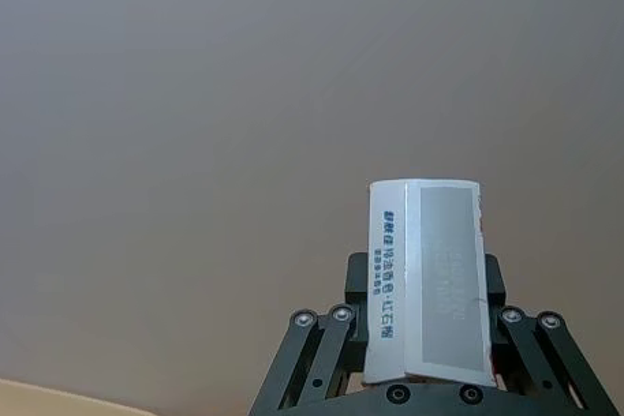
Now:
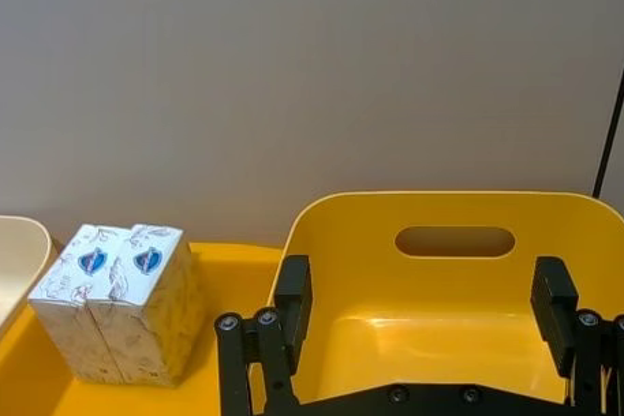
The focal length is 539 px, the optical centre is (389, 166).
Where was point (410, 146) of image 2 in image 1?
hidden
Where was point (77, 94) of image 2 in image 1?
[243, 317]
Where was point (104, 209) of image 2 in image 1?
out of view
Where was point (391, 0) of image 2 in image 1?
[520, 288]
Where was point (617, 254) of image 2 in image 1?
out of view
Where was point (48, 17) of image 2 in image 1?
[248, 258]
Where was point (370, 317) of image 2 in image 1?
out of view
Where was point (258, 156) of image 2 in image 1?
hidden
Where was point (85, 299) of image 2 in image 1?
out of view
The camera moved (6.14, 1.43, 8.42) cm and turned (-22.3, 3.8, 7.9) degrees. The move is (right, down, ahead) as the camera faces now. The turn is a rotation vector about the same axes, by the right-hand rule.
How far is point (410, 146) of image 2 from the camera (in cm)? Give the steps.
Match in image 1: hidden, so can't triangulate
Estimated depth ≈ 33.0 cm
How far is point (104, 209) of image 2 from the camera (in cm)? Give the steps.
Match in image 1: out of view, so can't triangulate
Estimated depth ≈ 39.5 cm
